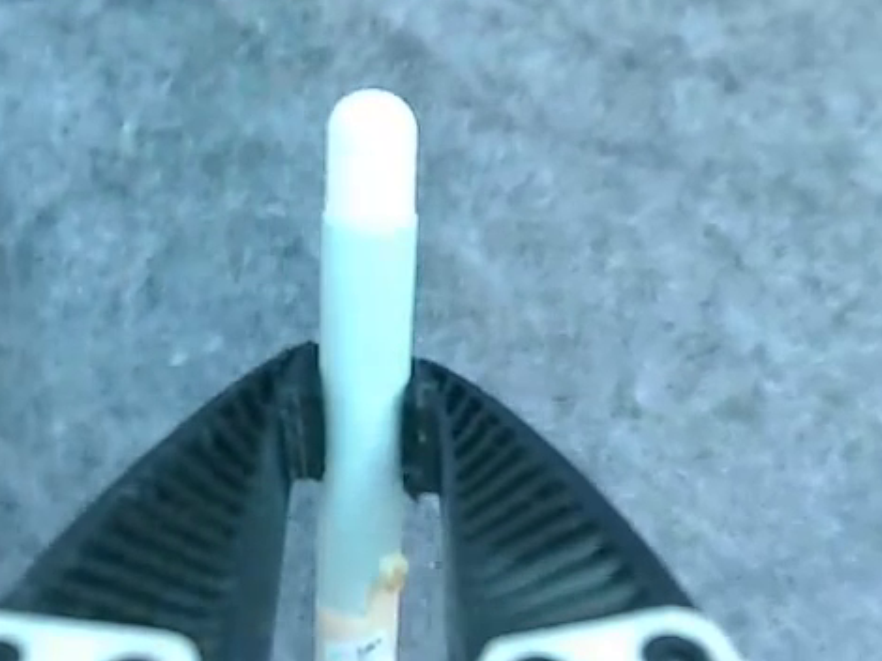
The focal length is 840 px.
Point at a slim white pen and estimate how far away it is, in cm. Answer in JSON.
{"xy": [370, 224], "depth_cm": 10.5}
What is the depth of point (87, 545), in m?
0.086
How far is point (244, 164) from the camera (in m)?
0.150
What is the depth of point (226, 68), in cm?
15.2
